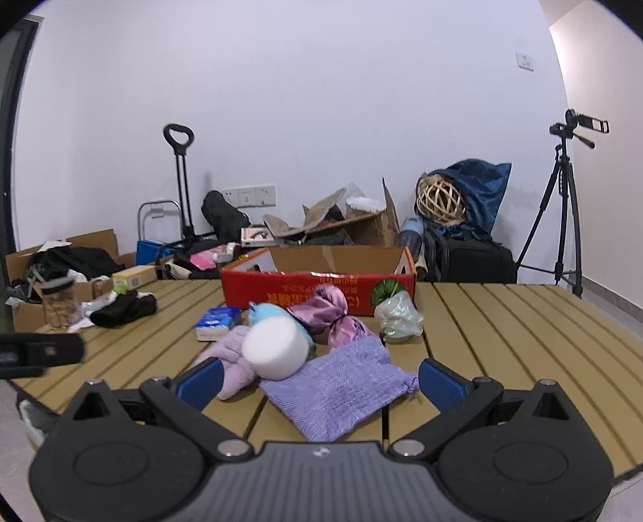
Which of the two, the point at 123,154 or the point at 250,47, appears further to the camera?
the point at 123,154

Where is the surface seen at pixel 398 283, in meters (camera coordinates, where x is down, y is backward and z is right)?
(-0.010, -0.450, 0.116)

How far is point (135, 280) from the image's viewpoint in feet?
2.271

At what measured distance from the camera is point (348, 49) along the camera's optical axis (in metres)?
0.988

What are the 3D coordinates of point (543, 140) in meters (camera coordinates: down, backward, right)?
(-0.682, -0.958, 1.003)

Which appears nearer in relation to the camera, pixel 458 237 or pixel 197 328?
pixel 197 328

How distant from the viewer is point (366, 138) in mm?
1107

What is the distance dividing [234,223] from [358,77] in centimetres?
81.9

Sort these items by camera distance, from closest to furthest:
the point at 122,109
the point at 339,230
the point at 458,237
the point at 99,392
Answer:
the point at 99,392 < the point at 339,230 < the point at 458,237 < the point at 122,109

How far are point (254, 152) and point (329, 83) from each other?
0.448 m

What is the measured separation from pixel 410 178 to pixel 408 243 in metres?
0.485

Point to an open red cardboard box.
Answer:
[250,289]

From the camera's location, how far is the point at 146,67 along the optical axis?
3.554ft

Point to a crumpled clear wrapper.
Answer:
(397,317)

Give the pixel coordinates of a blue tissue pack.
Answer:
(217,321)

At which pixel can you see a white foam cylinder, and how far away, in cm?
[275, 347], 26.5 cm

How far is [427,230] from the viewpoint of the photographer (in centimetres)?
86.6

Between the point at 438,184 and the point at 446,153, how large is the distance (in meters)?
0.227

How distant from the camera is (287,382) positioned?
0.265m

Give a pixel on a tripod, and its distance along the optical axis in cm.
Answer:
(563,209), 79.6 cm

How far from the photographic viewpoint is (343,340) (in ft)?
1.114

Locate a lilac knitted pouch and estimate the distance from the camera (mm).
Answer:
(342, 387), 251 mm

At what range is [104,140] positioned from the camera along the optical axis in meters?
1.234
